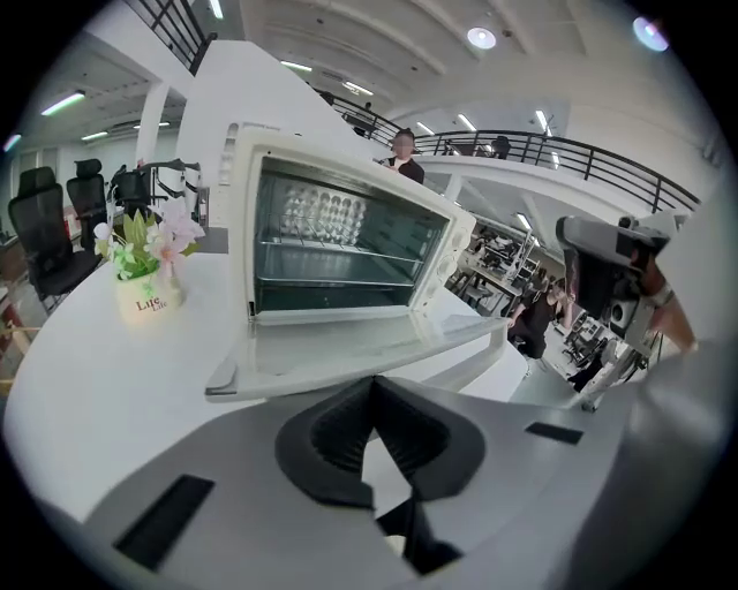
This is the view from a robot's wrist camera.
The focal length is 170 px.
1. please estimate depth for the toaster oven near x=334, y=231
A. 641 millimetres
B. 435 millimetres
B
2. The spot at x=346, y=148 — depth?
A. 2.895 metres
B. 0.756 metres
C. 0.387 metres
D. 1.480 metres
A
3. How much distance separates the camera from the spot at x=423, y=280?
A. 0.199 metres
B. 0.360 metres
B
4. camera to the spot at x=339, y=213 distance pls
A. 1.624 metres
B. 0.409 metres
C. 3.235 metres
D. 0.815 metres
B
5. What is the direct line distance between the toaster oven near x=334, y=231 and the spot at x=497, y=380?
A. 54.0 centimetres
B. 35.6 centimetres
A
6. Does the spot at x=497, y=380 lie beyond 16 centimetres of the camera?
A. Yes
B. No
A
